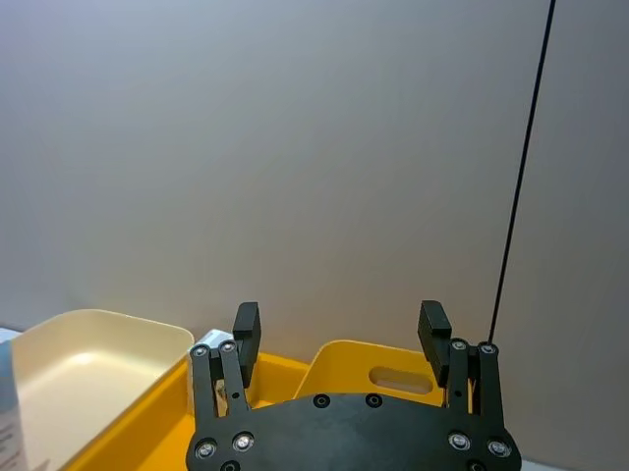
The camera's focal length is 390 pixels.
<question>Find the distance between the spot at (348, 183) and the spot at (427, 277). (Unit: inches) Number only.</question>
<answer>5.6</answer>
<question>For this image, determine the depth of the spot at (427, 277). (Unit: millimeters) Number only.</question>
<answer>447</answer>
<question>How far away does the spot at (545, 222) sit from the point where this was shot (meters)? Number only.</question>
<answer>0.392</answer>
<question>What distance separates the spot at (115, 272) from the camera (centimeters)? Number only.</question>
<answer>59.4</answer>
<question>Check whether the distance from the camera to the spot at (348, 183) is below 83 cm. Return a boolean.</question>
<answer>true</answer>
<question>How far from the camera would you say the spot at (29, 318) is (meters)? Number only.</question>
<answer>0.689</answer>
